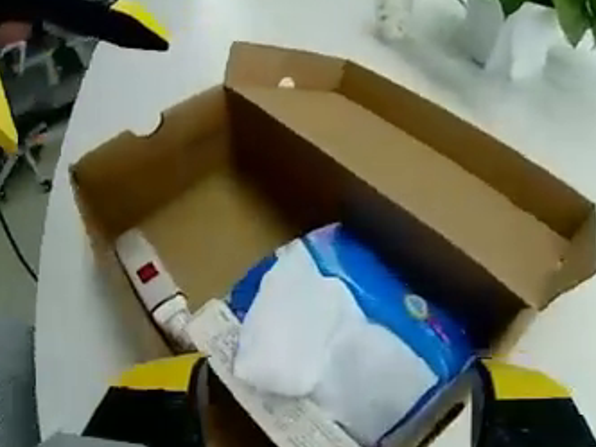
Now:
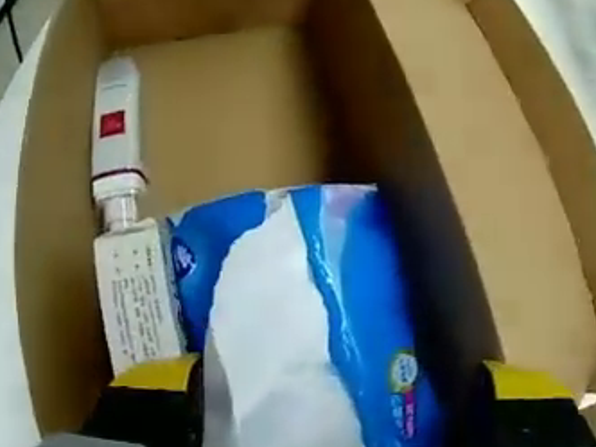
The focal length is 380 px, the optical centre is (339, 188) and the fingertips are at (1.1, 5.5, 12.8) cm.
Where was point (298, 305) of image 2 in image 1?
[323, 293]
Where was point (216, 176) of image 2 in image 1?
[233, 268]
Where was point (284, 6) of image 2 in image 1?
[219, 151]
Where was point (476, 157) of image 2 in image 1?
[398, 175]
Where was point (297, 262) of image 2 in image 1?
[313, 271]
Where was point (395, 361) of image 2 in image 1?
[407, 301]
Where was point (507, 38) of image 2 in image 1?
[376, 97]
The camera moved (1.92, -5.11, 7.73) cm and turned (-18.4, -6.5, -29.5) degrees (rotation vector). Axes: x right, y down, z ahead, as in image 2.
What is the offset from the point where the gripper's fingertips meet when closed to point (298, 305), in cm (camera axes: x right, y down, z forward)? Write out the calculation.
Same point in image 1: (323, 293)
Lens distortion: small
Corrected for the turn = (323, 293) rotated by (18.4, 6.5, 29.5) degrees = (347, 163)
Shift in y = 163 - 305 = -142 px
Pixels from centre = 163 - 188 = -25 px
Depth = (focal length * move down - pixels from centre * move ahead) / shift = (380 * (-5.11) - (-25) * 7.73) / (-142) = (-1941.8 - (-193.25)) / (-142) = -1748.55 / (-142) = 12.3 cm
Right of the camera = (x - centre x) * depth / focal length = (298 - 339) * 12.3 / 380 = -1.3 cm
Down from the camera = (y - centre y) * depth / focal length = (305 - 188) * 12.3 / 380 = 3.8 cm
From the fingertips = (right, down, depth) - fingertips = (-1.3, 3.8, 12.3) - (1.1, 5.5, 12.8) = (-2.4, -1.7, -0.5) cm
Is that point where the fingertips would close? maybe
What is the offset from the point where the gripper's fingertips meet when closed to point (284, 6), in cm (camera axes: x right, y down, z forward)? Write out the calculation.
Same point in image 1: (219, 151)
Lens distortion: large, but it mostly cancels out here
Corrected for the turn = (219, 151) rotated by (18.4, 6.5, 29.5) degrees = (322, -23)
Shift in x = 322 - 284 = 38 px
Pixels from centre = 322 - 339 = -17 px
Depth = (focal length * move right - pixels from centre * move ahead) / shift = (380 * 1.92 - (-17) * 7.73) / 38 = (729.6 - (-131.41)) / 38 = 861.01 / 38 = 22.7 cm
Right of the camera: about -3.6 cm
Down from the camera: about -12.0 cm
From the fingertips = (right, down, depth) - fingertips = (-3.6, -12.0, 22.7) - (1.1, 5.5, 12.8) = (-4.7, -17.5, 9.9) cm
Is that point where the fingertips would close? no
